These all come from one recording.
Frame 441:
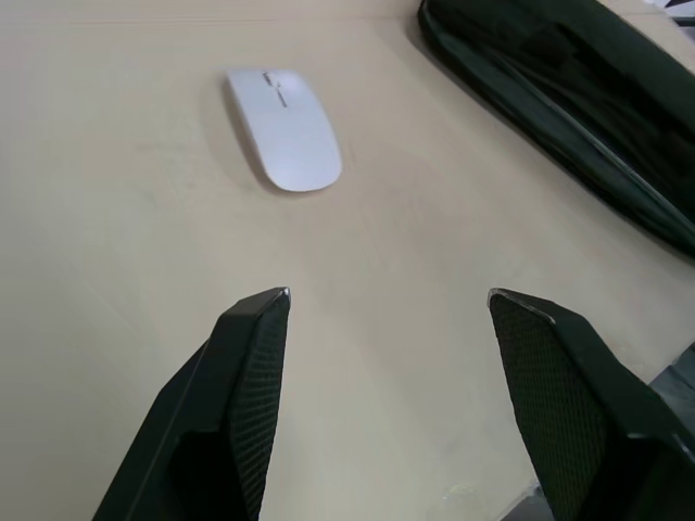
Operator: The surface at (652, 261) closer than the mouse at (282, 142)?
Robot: No
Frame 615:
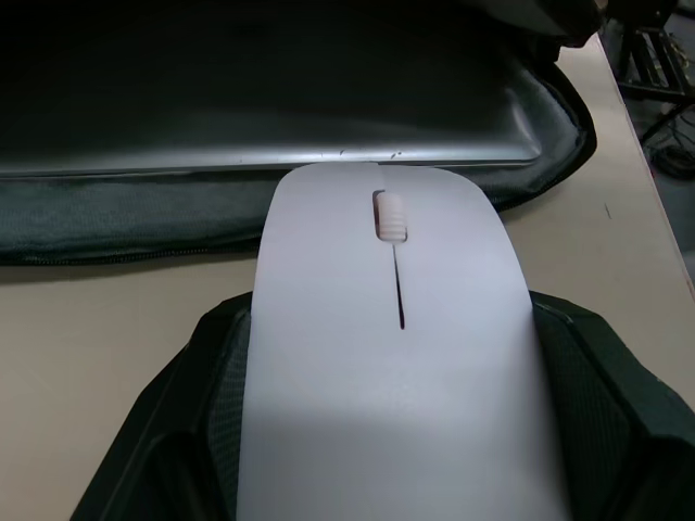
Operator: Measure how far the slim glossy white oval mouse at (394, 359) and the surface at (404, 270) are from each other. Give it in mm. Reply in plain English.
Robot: The vector from the slim glossy white oval mouse at (394, 359) to the surface at (404, 270) has a length of 19 millimeters.
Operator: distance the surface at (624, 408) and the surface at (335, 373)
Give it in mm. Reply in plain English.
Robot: Going straight from the surface at (624, 408) to the surface at (335, 373) covers 44 millimeters.
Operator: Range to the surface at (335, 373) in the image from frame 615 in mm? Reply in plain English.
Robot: In camera coordinates, the surface at (335, 373) in the image from frame 615 has a depth of 74 millimeters.
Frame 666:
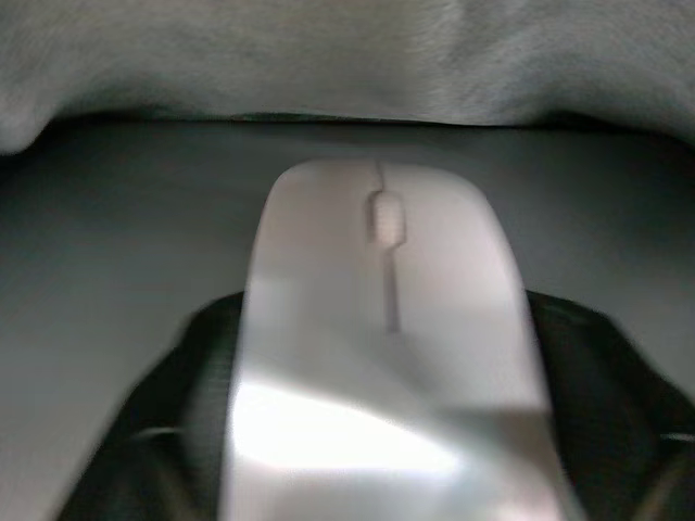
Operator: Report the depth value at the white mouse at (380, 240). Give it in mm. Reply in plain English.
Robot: From the viewpoint of this photo, the white mouse at (380, 240) is 87 millimeters away.
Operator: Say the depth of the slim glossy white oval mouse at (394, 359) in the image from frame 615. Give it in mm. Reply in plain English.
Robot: The camera sees the slim glossy white oval mouse at (394, 359) in the image from frame 615 at a depth of 77 millimeters.
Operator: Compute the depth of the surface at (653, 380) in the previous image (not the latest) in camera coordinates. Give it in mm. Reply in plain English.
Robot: From the lens, the surface at (653, 380) in the previous image (not the latest) is about 62 millimeters away.
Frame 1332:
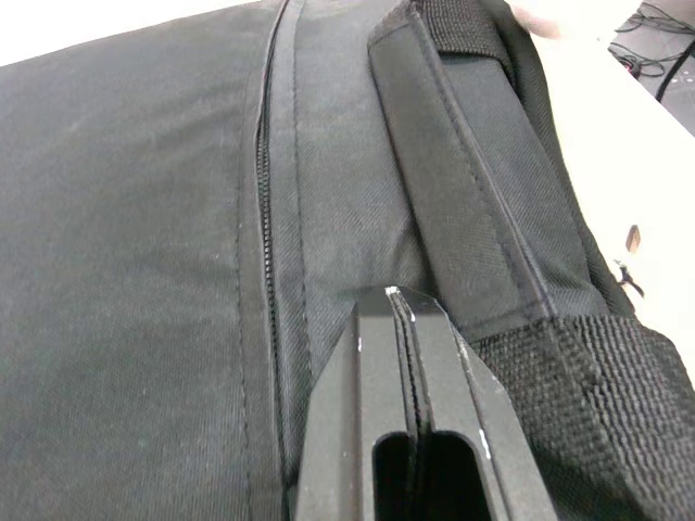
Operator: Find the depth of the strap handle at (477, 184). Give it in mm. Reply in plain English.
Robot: Looking through the camera, the strap handle at (477, 184) is about 102 millimeters away.
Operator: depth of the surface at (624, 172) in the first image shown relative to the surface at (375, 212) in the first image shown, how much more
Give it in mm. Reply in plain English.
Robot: The distance from the camera to the surface at (624, 172) in the first image shown exceeds that to the surface at (375, 212) in the first image shown by 77 millimeters.
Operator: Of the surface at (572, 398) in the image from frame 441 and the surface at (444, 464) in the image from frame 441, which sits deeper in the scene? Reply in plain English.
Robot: For the surface at (572, 398) in the image from frame 441 versus the surface at (444, 464) in the image from frame 441, the deeper object is the surface at (444, 464) in the image from frame 441.
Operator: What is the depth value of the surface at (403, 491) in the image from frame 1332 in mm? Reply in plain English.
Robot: By my estimate, the surface at (403, 491) in the image from frame 1332 is 64 millimeters from the camera.
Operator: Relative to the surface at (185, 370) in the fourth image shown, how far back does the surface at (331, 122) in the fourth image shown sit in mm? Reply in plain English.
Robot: The surface at (331, 122) in the fourth image shown is farther from the camera than the surface at (185, 370) in the fourth image shown by 44 millimeters.
